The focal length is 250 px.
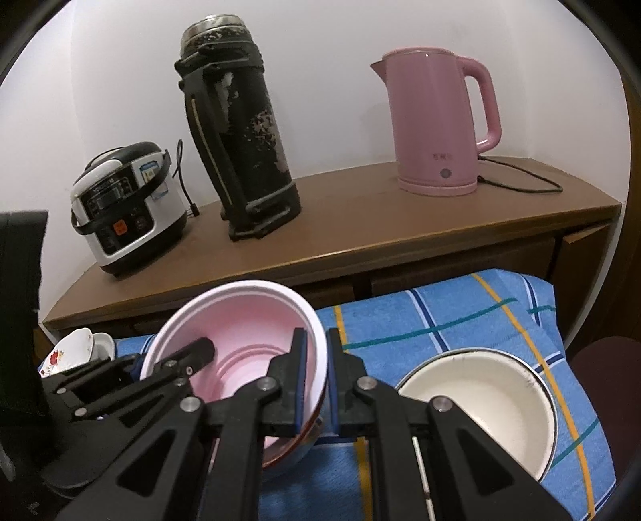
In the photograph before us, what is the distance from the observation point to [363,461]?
0.399 feet

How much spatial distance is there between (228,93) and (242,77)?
0.03 m

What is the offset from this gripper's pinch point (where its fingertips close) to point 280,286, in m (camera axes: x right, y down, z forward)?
(-0.020, -0.029, 0.018)

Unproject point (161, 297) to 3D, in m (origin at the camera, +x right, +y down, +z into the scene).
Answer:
(-0.187, 0.028, 0.264)

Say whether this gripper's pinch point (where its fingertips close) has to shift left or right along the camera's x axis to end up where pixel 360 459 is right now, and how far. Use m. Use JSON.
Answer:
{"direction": "right", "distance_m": 0.030}

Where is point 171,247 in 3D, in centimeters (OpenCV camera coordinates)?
(-24.9, -4.9, 38.4)

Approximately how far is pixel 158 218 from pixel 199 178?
28.2 centimetres

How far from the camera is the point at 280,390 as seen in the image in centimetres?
7.9

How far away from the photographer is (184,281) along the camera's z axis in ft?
0.88

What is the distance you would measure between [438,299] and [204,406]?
0.22m

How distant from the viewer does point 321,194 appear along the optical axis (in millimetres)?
411

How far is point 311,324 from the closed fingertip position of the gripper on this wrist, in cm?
1.3

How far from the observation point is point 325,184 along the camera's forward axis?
0.46 m

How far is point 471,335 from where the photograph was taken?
17.3 cm

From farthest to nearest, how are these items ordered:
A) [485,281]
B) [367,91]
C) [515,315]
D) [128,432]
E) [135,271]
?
[367,91]
[135,271]
[485,281]
[515,315]
[128,432]

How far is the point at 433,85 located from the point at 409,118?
0.07 meters

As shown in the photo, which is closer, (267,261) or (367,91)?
(267,261)

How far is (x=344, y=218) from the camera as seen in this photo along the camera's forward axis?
31.0 cm

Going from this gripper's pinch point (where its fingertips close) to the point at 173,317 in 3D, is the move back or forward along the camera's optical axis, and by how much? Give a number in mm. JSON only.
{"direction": "forward", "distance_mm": 20}

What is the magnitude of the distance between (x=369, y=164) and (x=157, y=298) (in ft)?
1.77

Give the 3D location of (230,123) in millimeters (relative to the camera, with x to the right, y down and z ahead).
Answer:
(-97, -180, 241)

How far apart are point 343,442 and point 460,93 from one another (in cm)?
42.8

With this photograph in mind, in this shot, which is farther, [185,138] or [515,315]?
[185,138]

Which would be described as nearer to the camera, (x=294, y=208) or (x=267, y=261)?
(x=267, y=261)

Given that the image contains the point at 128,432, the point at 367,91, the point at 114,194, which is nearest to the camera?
the point at 128,432

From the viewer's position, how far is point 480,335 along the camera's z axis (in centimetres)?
17.0

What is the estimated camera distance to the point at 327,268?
24.8 centimetres
